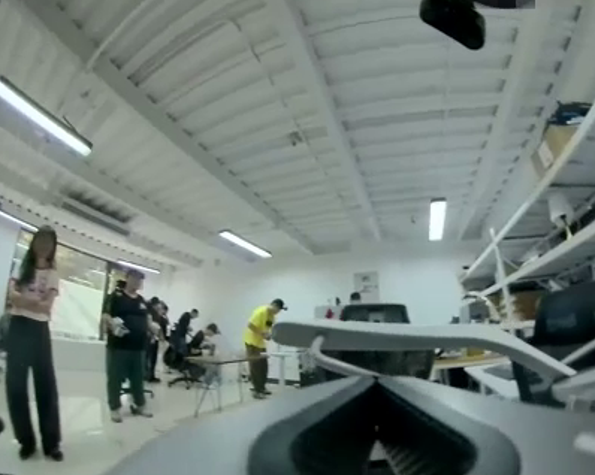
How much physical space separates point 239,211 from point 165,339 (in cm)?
281.0

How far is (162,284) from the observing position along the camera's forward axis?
5978mm

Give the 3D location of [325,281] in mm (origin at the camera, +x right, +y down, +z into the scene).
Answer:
(490, 807, 4090)

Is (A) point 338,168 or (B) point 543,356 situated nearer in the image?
(B) point 543,356

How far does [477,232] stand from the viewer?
3.161 meters

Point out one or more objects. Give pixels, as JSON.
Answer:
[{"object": "hanger", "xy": [446, 333]}]

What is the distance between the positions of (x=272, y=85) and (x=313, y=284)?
3264 millimetres

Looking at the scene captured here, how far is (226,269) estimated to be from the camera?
5245 millimetres

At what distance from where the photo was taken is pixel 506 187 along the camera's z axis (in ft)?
6.963

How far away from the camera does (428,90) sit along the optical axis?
145.7cm

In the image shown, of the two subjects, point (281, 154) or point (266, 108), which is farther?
point (281, 154)

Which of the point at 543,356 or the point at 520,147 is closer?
the point at 543,356

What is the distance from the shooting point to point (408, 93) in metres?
1.536

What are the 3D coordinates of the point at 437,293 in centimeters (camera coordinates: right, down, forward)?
(224.5, 89.8, 311.2)

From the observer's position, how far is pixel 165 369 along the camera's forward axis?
391.2 cm

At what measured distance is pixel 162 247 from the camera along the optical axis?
192.31 inches

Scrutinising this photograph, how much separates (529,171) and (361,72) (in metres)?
2.001

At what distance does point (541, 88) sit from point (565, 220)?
1.231m
